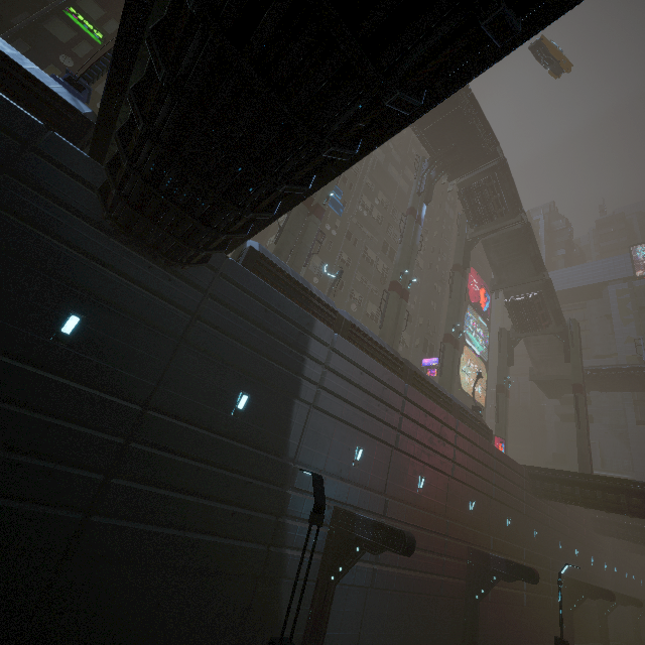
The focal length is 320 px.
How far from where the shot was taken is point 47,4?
18312mm

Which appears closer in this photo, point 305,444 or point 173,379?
point 173,379

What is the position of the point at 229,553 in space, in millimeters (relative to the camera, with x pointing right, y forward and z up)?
(-3006, 10398, -7458)

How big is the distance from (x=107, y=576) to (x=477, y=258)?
6055cm

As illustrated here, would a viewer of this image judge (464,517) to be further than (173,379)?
Yes

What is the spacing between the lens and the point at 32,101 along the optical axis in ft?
30.6

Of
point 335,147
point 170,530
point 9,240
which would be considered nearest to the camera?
point 335,147

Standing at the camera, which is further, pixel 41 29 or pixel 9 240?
pixel 41 29

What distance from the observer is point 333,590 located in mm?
11930

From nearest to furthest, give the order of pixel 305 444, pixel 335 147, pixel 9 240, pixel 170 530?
1. pixel 335 147
2. pixel 9 240
3. pixel 170 530
4. pixel 305 444

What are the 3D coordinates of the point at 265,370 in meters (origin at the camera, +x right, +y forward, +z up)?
(-2.19, 12.41, -1.84)

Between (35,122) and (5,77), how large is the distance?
1600mm

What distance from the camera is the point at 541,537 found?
28125 millimetres

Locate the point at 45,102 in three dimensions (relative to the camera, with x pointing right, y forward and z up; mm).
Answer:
(-8263, 9633, 6577)

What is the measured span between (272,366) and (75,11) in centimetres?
2454

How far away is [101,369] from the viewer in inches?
360

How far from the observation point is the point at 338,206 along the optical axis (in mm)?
25828

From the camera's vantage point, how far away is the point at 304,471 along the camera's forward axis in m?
8.27

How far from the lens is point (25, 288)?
835cm

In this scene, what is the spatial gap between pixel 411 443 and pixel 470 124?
1154 inches

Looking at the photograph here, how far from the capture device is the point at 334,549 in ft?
40.8

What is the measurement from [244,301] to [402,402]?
1076 cm

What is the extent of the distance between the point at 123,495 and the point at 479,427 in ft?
79.4
